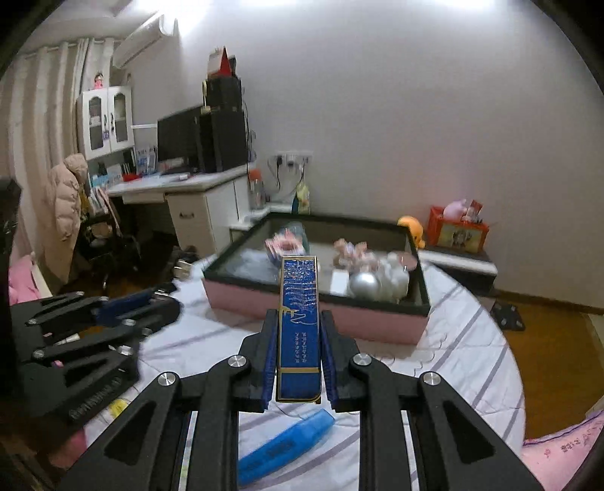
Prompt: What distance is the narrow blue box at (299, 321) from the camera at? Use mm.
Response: Approx. 106 millimetres.

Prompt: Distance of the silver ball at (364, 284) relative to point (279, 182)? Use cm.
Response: Approx. 130.7 centimetres.

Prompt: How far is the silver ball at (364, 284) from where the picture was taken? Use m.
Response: Approx. 0.245 metres.

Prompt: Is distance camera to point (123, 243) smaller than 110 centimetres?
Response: No.

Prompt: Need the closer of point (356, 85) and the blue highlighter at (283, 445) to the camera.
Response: The blue highlighter at (283, 445).

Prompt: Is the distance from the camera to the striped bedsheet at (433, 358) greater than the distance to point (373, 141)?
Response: No.

